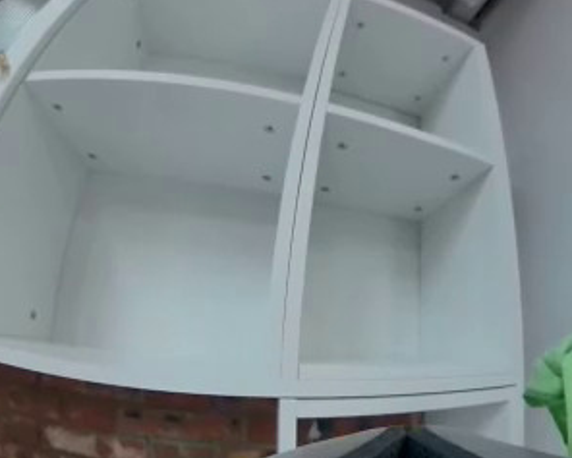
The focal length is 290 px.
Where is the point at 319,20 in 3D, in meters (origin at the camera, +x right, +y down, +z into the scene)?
(0.038, -0.405, 0.532)

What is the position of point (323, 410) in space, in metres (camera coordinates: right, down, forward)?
(0.025, 0.163, 0.235)

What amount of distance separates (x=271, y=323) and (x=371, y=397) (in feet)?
0.393

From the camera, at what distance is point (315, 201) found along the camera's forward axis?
57.1 cm

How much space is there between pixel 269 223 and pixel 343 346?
0.262m

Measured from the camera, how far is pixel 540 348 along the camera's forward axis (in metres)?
0.485

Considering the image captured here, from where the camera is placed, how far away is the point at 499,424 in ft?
0.804

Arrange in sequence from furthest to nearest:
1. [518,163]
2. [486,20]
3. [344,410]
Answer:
1. [486,20]
2. [518,163]
3. [344,410]

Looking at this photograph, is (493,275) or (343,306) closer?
(493,275)

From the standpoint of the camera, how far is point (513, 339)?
26.8cm

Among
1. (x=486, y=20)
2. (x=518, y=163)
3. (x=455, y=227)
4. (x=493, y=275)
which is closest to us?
(x=493, y=275)

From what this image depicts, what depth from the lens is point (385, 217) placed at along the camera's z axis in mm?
580

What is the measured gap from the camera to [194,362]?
47.3 centimetres

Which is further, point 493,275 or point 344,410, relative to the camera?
point 493,275

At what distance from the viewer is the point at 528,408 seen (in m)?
0.460

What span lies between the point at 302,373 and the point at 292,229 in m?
0.141

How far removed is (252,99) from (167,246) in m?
0.297

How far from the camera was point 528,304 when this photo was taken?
1.828 ft

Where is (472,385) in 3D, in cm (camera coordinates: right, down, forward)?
(19.7, 17.3, 24.4)

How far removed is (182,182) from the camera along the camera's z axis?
1.884 feet

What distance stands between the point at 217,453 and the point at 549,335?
779mm

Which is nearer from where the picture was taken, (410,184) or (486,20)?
(410,184)

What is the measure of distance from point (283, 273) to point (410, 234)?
38.9 cm
